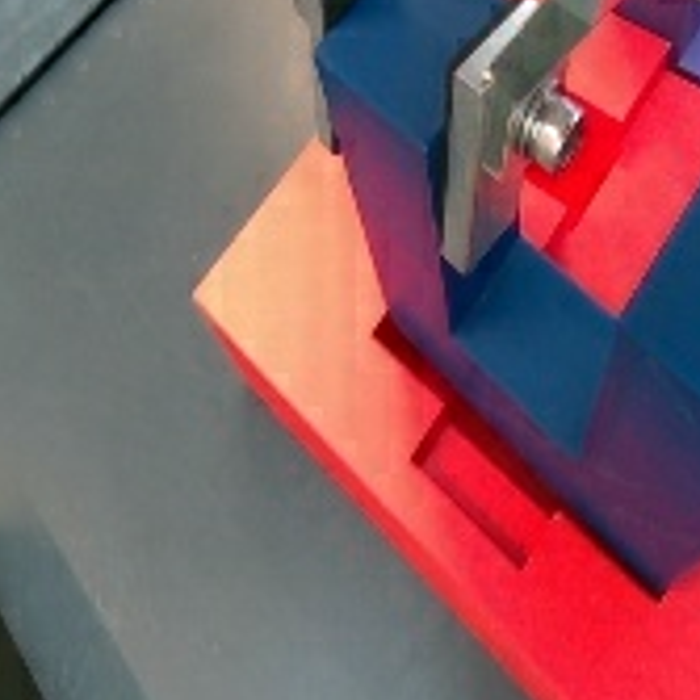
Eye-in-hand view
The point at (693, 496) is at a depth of 12 cm.
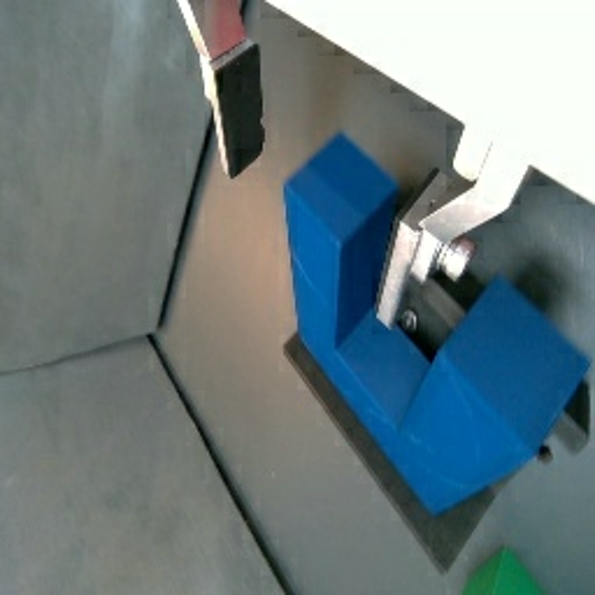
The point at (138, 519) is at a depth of 32 cm.
